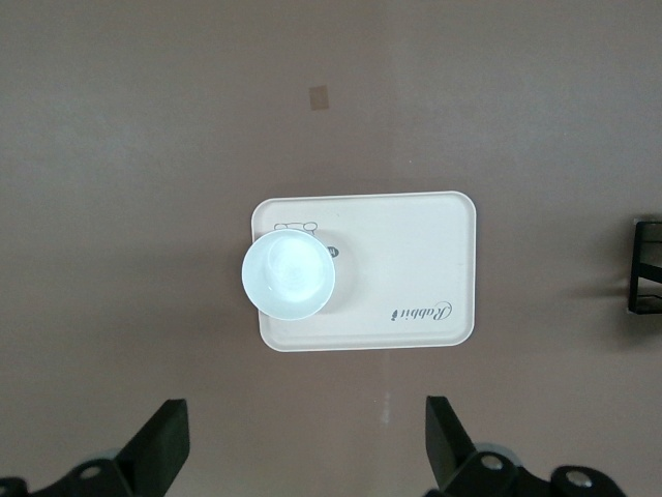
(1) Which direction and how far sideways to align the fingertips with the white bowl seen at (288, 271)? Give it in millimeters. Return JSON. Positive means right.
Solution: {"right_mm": -54}
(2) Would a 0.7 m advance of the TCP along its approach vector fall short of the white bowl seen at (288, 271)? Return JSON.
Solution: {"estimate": false}
